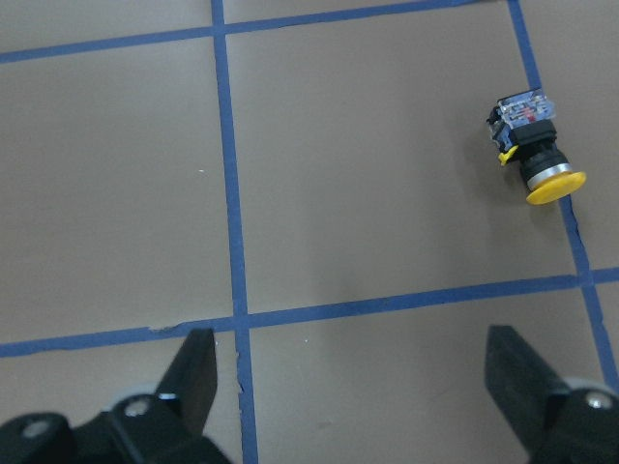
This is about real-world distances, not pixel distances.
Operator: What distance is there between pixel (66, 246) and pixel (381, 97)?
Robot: 0.258 metres
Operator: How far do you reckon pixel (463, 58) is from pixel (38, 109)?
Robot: 0.336 metres
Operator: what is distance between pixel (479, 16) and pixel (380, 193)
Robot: 0.173 metres
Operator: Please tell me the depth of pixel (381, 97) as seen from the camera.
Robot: 0.349 metres
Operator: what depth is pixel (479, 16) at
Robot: 0.366 metres
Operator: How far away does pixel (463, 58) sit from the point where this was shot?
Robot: 0.356 metres
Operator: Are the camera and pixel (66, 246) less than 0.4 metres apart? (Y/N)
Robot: Y
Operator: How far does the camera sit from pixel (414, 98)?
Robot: 0.348 metres
